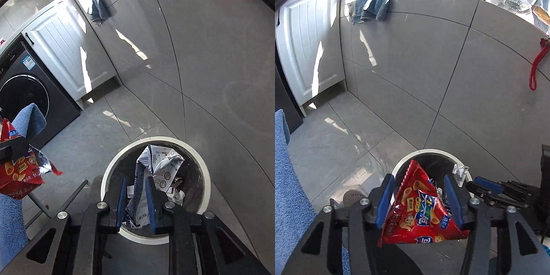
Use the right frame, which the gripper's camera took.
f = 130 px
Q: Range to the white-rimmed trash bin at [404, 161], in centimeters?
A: 36.8cm.
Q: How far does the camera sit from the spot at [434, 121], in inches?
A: 18.7in.
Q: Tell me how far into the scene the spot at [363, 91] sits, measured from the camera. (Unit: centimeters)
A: 75.0cm.
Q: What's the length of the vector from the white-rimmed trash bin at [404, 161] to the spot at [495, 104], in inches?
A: 11.5in.
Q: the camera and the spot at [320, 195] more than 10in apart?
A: Yep.
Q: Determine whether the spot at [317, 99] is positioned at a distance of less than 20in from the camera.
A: Nope.
